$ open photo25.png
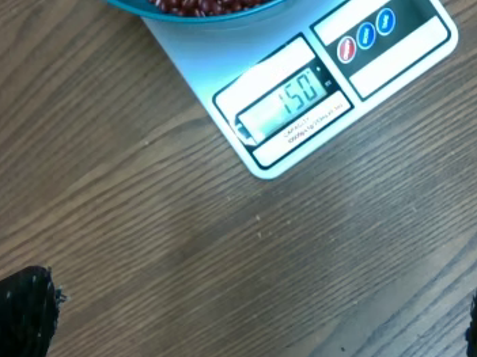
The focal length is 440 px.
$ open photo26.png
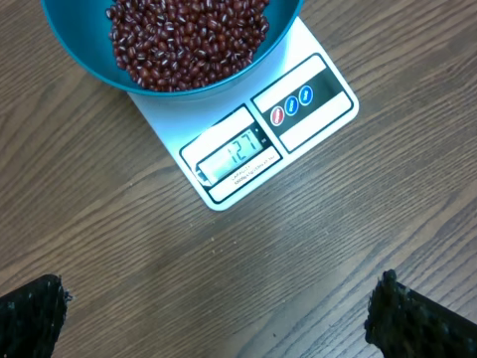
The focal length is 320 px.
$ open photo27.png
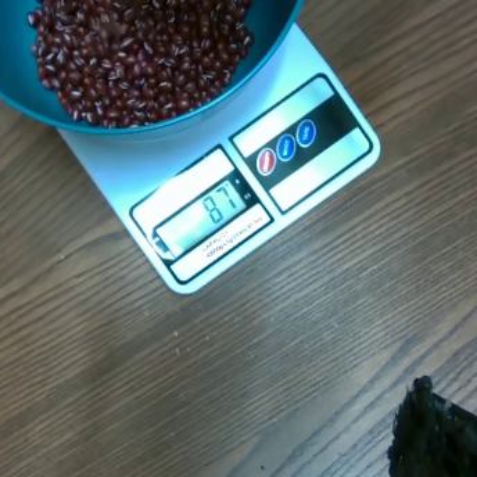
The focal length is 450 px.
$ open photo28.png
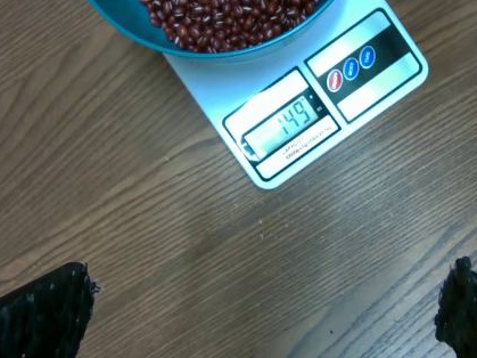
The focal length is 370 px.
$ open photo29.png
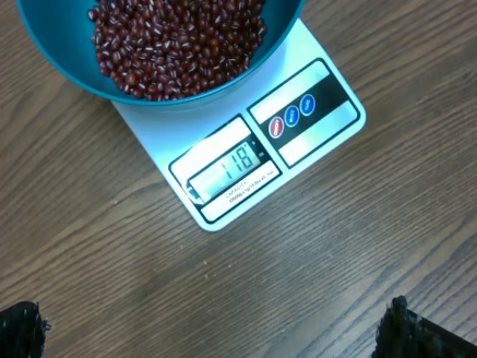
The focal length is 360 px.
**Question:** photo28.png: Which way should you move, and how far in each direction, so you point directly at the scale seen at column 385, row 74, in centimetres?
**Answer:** Right: 8.1 cm, then up: 0.6 cm.

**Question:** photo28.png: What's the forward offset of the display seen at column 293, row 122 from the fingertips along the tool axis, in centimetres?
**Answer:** 17.9 cm.

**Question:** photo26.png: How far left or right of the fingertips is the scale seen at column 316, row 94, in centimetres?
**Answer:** Right: 7.7 cm.

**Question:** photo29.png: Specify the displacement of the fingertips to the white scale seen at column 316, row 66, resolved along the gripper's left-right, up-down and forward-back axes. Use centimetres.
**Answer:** Right: 7.4 cm, then up: 4.4 cm, then forward: 20.9 cm.

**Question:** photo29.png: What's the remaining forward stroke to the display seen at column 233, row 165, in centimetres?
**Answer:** 18.1 cm.

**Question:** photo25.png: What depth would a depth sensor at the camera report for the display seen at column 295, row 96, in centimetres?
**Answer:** 26.7 cm.

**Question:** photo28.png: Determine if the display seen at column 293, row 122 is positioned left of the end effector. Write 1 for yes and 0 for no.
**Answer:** 0

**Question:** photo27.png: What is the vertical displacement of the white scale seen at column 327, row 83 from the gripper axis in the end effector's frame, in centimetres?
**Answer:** Up: 4.4 cm.

